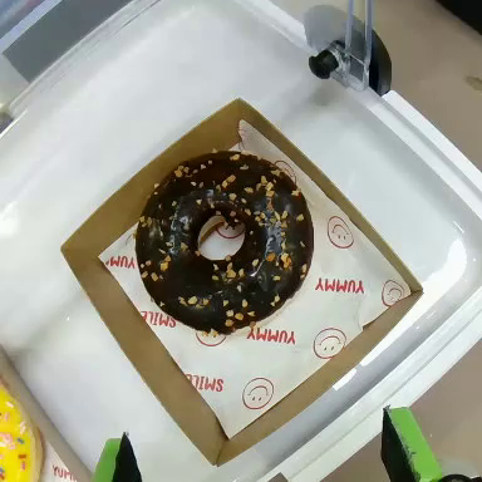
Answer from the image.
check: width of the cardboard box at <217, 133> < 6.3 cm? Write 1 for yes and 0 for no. 0
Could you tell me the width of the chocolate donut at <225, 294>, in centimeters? 9.0 cm
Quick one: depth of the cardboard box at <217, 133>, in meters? 0.239 m
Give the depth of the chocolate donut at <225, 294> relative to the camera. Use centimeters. 21.4 cm
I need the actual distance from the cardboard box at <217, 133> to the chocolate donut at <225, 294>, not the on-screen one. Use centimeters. 9.1 cm
